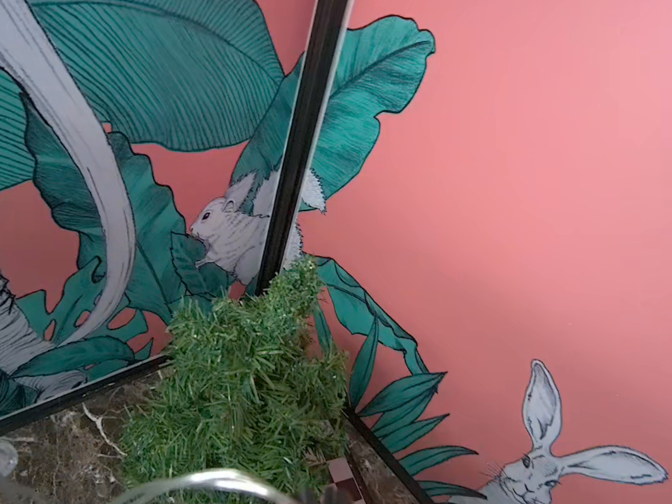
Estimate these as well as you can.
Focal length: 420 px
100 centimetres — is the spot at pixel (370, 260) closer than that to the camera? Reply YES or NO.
YES
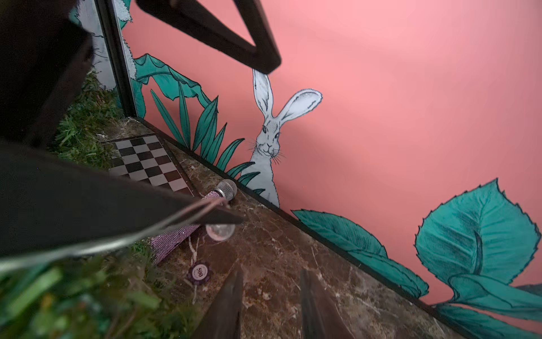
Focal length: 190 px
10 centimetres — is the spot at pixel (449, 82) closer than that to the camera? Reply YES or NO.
NO
